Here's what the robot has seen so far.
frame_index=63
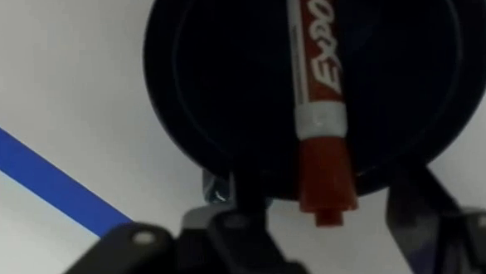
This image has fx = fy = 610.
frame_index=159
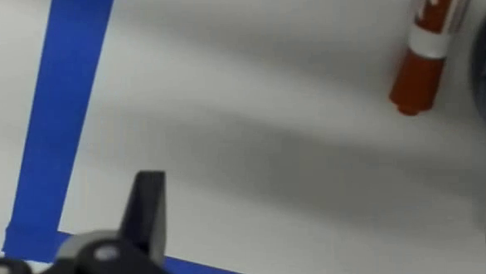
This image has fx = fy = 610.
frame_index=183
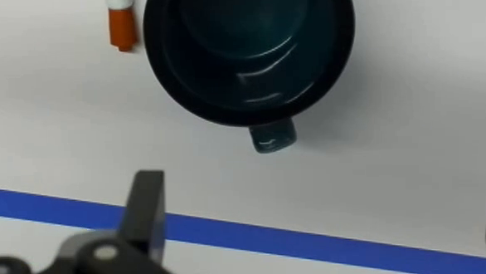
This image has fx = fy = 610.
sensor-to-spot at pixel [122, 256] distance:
11 centimeters
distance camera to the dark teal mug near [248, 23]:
36 centimeters
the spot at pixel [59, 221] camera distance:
45 centimeters
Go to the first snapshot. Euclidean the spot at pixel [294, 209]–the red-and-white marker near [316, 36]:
16 centimeters
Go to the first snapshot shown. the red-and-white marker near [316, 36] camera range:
20 centimeters
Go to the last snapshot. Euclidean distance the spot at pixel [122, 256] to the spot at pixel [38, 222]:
36 centimeters
